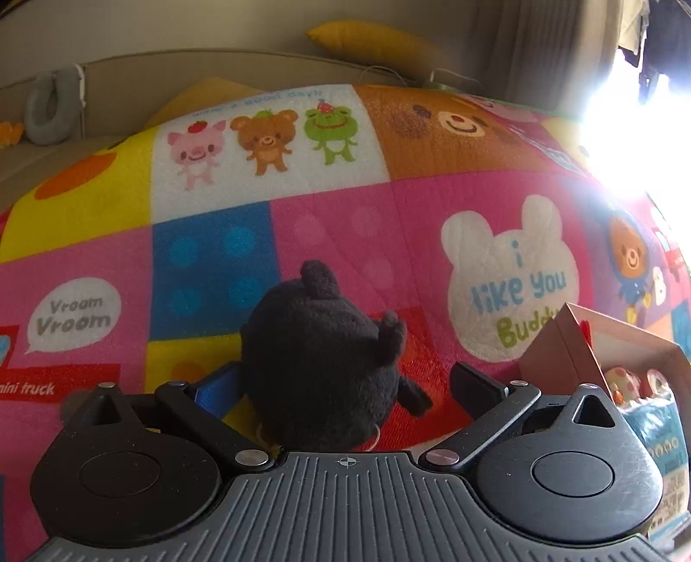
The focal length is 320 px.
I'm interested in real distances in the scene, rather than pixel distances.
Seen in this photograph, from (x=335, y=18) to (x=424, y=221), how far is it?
95.3 centimetres

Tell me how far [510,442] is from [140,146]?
322 millimetres

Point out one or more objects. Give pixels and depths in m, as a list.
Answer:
- black plush toy (321, 362): 0.121 m

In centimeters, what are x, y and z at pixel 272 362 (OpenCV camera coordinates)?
(-3.0, 3.1, 12.7)

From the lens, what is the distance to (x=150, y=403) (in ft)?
0.27

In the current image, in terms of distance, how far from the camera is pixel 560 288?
0.25 m

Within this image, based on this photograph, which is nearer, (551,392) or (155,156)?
(551,392)

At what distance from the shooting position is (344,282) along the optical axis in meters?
0.23

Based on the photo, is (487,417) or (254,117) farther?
(254,117)

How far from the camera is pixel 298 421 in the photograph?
0.12m

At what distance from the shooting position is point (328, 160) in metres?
0.25

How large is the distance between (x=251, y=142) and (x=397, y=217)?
13.5 centimetres

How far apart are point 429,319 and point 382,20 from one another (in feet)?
3.36

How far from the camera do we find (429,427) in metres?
0.17

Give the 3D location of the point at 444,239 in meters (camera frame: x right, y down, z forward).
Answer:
(0.078, -0.036, 0.245)

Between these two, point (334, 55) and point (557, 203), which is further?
point (334, 55)

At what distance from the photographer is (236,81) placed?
0.72 m

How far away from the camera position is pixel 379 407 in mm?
124
